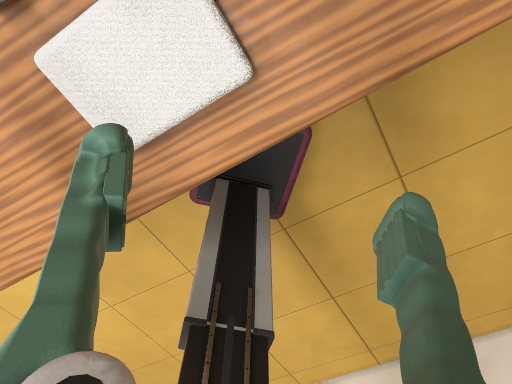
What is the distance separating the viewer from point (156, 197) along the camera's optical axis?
66.6cm

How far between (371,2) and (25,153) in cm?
63.7

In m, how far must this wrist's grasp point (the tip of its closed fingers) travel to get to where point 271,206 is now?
1.20

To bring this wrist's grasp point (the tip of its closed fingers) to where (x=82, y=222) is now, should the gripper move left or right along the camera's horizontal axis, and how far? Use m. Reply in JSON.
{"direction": "left", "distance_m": 0.046}

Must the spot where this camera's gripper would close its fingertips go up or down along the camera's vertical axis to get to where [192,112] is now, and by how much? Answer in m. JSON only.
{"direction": "up", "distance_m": 0.126}

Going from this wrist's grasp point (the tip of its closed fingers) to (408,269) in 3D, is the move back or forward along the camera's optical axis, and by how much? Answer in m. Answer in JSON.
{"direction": "back", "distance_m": 0.030}

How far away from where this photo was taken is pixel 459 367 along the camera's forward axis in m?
0.07

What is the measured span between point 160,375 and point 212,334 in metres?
2.13

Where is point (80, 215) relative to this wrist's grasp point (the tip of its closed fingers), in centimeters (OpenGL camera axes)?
(-4.7, -0.7, 5.1)

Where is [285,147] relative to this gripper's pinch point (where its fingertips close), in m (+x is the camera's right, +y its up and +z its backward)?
(0.102, 0.157, -1.056)

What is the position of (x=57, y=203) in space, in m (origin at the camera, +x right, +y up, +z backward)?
(-0.401, -0.023, -0.678)

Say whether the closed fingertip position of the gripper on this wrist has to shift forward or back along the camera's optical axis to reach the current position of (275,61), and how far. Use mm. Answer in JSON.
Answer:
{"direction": "forward", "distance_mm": 388}

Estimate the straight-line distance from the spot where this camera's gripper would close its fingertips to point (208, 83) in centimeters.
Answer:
41.5

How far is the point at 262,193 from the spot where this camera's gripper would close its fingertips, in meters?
1.10

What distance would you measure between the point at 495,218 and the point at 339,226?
29.71 inches

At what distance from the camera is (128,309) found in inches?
81.22

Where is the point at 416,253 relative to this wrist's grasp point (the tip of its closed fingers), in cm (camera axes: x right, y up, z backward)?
(4.7, -2.0, 3.0)

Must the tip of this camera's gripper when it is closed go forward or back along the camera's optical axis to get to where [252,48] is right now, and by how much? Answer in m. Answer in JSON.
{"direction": "forward", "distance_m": 0.378}

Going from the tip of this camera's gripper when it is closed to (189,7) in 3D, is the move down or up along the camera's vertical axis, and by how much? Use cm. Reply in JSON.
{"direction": "up", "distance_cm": 24.9}

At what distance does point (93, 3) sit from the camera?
485mm
